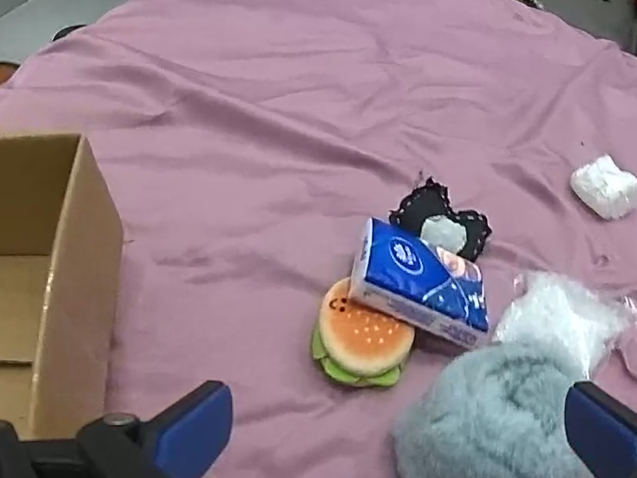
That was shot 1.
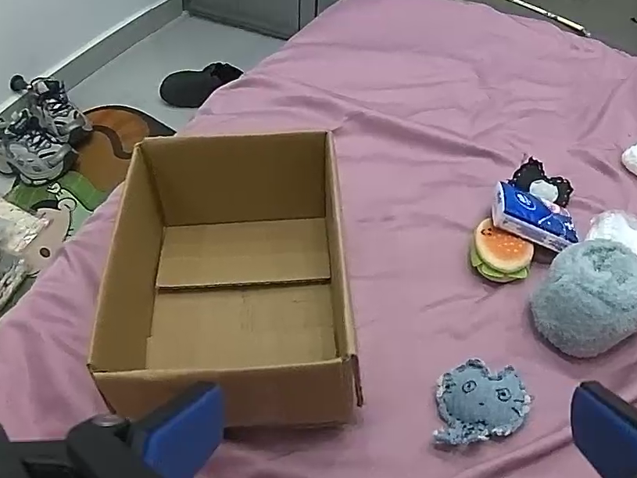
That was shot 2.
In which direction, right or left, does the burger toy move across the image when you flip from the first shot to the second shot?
right
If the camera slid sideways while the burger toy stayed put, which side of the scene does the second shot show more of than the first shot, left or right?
left
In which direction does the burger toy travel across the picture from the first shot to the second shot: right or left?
right
